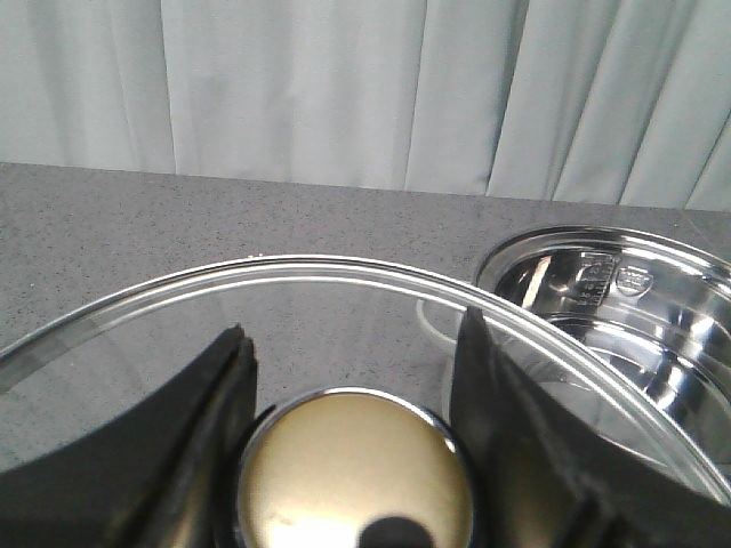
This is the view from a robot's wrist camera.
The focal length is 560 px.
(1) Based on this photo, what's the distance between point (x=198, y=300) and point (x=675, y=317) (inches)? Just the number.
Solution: 15.9
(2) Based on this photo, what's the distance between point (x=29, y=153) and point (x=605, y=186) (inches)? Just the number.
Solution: 31.4
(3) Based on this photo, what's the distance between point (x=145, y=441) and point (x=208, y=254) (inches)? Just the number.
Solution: 22.7
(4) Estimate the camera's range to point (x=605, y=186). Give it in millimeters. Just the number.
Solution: 790
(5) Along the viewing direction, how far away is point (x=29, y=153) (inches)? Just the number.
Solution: 30.3
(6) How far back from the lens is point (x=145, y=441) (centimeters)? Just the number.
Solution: 7.5
